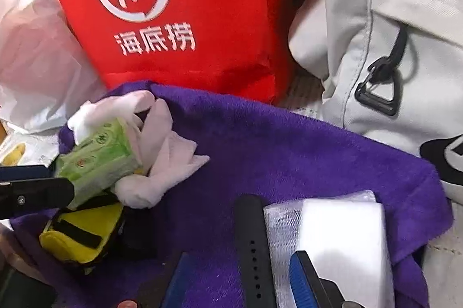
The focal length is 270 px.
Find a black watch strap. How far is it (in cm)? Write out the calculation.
Pixel: (260, 284)
Opposite edges: (242, 291), (274, 286)
Apparent size = sqrt((274 - 242)**2 + (291 - 286)**2) = 32 px
True size ~ 2.1 cm
Distance = focal length * true size / apparent size = 270 * 2.1 / 32 = 17.7 cm
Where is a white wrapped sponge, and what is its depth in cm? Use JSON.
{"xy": [346, 245], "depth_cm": 13.4}
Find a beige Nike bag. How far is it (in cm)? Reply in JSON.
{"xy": [450, 68], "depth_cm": 11.1}
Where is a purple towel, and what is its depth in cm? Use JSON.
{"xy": [299, 163], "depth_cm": 21.4}
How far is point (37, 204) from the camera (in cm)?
12.6
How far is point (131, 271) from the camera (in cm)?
18.5
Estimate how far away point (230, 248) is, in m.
0.186
